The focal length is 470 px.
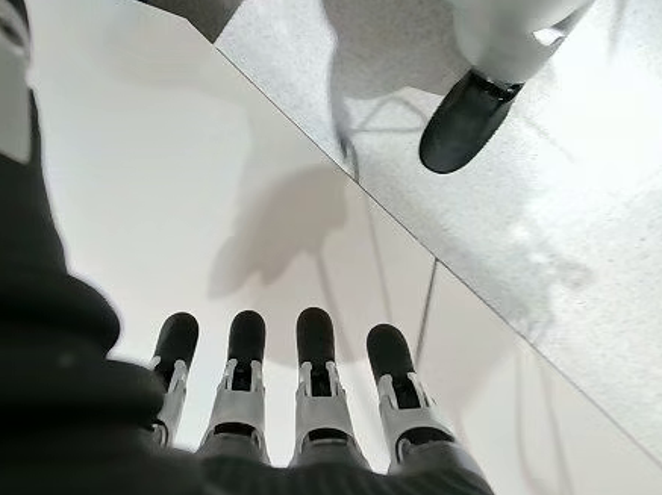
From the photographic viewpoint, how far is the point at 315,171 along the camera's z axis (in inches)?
17.25

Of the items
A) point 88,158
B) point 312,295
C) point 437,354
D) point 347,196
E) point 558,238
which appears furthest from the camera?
point 558,238

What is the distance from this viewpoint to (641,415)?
0.591 m

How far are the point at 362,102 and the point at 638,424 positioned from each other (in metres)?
0.470

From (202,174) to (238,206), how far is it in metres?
0.029

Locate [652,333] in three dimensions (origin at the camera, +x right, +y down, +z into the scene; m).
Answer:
(0.329, 0.089, 0.567)

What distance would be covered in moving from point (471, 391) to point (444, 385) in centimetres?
3.2

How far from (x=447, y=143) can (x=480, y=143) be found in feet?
0.105

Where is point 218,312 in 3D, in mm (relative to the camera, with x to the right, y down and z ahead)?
(-48, 28, 198)

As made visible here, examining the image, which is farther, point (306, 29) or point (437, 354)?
point (306, 29)

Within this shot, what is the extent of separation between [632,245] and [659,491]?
228mm

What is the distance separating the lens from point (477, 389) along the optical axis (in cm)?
34.0

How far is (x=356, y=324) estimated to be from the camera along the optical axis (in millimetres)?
282

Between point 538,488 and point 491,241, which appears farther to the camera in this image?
point 491,241

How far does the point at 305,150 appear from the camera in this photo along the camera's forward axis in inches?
18.33

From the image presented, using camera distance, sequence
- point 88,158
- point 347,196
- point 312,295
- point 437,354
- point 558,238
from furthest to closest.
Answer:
1. point 558,238
2. point 347,196
3. point 437,354
4. point 312,295
5. point 88,158

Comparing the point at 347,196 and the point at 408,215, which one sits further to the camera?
the point at 408,215

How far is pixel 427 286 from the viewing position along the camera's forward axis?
417 millimetres

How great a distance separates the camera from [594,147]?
536mm

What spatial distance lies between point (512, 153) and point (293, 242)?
0.349 meters

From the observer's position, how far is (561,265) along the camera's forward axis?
0.569 meters

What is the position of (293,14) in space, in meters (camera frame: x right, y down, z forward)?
(-0.047, -0.283, 0.572)

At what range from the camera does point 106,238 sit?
6.92 inches
